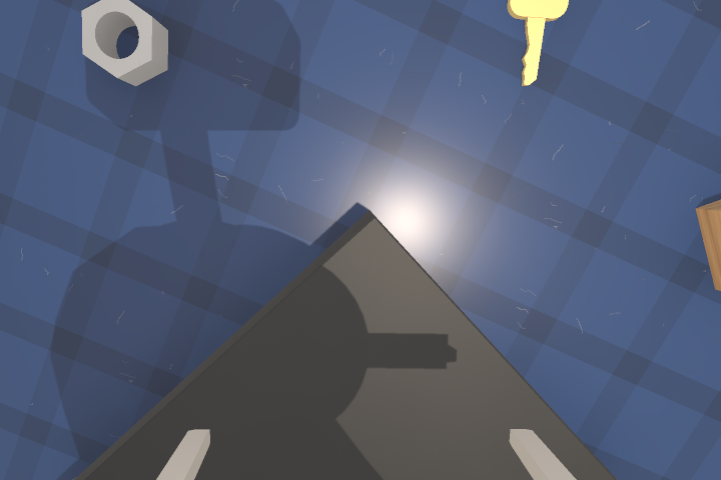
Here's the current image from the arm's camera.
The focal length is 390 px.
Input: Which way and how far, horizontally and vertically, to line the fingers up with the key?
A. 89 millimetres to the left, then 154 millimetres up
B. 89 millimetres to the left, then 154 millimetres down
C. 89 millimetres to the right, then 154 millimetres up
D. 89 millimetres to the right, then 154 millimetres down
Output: C. 89 millimetres to the right, then 154 millimetres up
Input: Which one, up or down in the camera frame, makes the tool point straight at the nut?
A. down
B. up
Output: B. up
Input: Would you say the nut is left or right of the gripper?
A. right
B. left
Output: B. left
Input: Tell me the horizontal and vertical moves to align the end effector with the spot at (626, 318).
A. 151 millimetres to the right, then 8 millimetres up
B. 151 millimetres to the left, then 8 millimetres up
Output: A. 151 millimetres to the right, then 8 millimetres up
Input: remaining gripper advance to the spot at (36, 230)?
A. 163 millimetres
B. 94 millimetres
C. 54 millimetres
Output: B. 94 millimetres
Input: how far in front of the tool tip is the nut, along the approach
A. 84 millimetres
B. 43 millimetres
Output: A. 84 millimetres
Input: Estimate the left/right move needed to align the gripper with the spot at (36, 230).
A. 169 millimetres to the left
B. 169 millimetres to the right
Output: A. 169 millimetres to the left
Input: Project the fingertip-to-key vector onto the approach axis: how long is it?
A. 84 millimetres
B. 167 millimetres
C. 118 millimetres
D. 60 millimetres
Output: A. 84 millimetres
